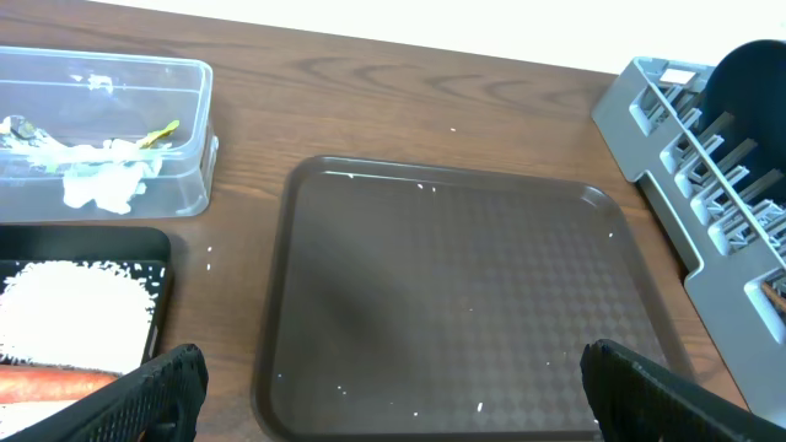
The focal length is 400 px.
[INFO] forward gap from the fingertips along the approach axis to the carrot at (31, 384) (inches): 5.1
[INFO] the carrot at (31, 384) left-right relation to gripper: left
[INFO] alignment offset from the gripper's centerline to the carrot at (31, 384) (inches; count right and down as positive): -10.2, 6.2
